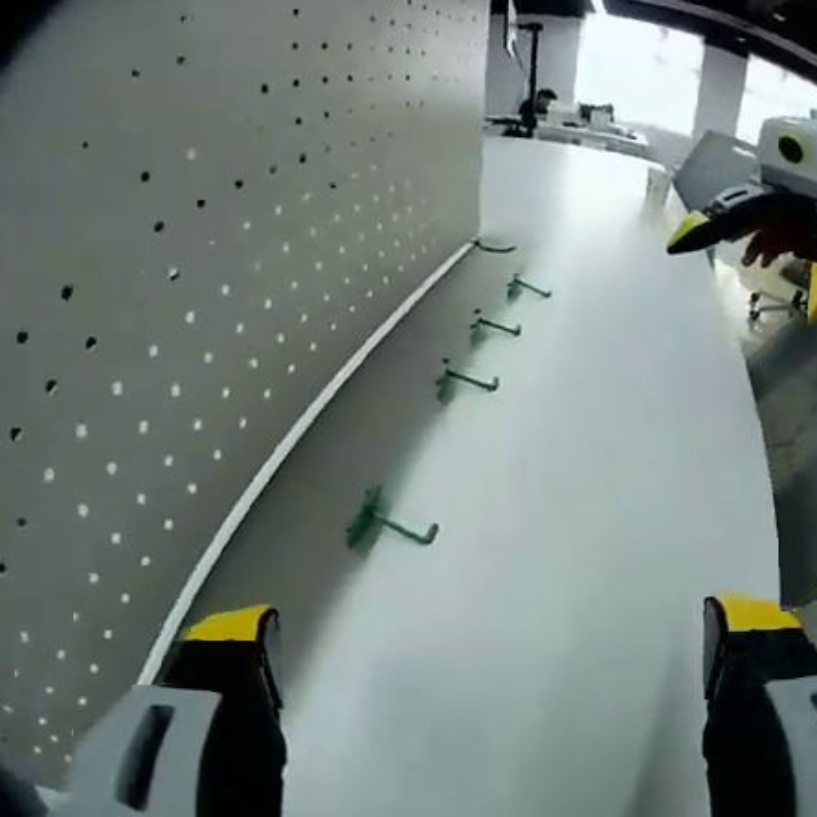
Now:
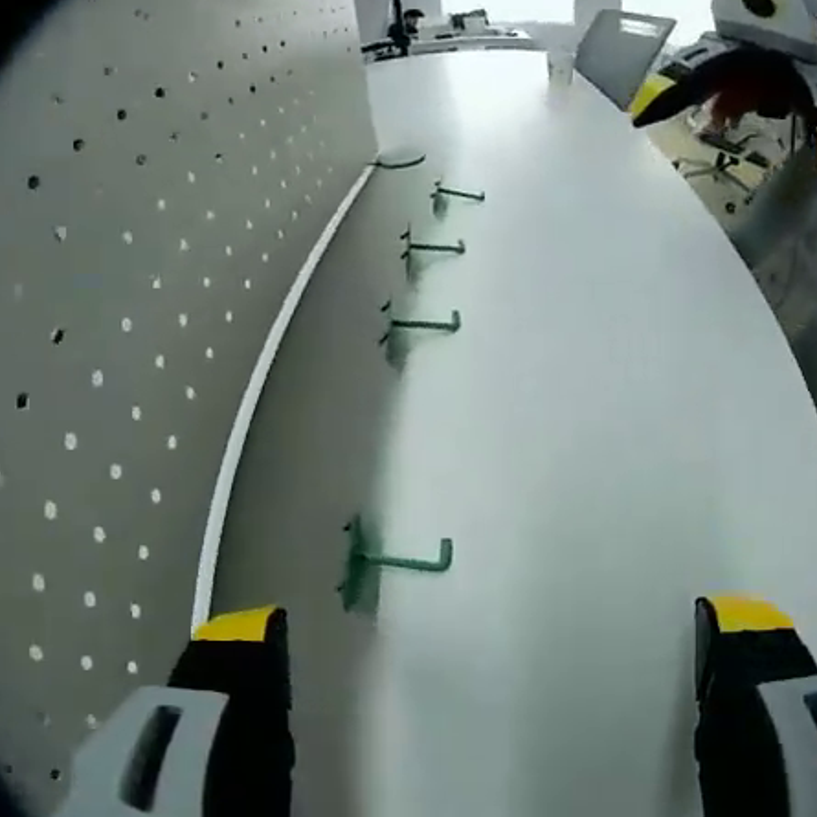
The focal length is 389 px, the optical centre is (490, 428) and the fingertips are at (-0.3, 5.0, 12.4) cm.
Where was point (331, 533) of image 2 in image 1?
[355, 491]
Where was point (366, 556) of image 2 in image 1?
[375, 515]
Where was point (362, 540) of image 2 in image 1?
[376, 504]
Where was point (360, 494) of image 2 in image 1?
[386, 474]
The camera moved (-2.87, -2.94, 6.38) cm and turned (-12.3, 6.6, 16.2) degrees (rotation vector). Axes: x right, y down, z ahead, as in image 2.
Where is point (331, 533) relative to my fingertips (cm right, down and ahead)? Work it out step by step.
Match in image 1: (355, 491)
Lens distortion: significant, but it mostly cancels in the depth
Without the rotation = (355, 491) rotated by (12.3, -6.6, -16.2) degrees = (319, 451)
Shift in y = 451 - 533 = -82 px
Pixels from centre = 451 - 428 = 23 px
Depth = (focal length * move down - pixels from centre * move ahead) / shift = (389 * (-2.94) - 23 * 6.38) / (-82) = (-1143.66 - 146.74) / (-82) = -1290.4 / (-82) = 15.7 cm
Right of the camera: about -7.0 cm
Down from the camera: about 4.6 cm
Offset = (right, down, depth) - fingertips = (-7.0, 4.6, 15.7) - (-0.3, 5.0, 12.4) = (-6.7, -0.4, 3.3) cm
Between the fingers? no
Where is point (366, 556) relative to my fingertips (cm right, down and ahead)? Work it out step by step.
Match in image 1: (375, 515)
Lens distortion: small
Without the rotation = (375, 515) rotated by (12.3, -6.6, -16.2) degrees = (347, 468)
Shift in y = 468 - 556 = -88 px
Pixels from centre = 468 - 428 = 40 px
Depth = (focal length * move down - pixels from centre * move ahead) / shift = (389 * (-2.94) - 40 * 6.38) / (-88) = (-1143.66 - 255.2) / (-88) = -1398.86 / (-88) = 15.9 cm
Right of the camera: about -5.4 cm
Down from the camera: about 5.6 cm
Offset = (right, down, depth) - fingertips = (-5.4, 5.6, 15.9) - (-0.3, 5.0, 12.4) = (-5.1, 0.6, 3.5) cm
Between the fingers? no
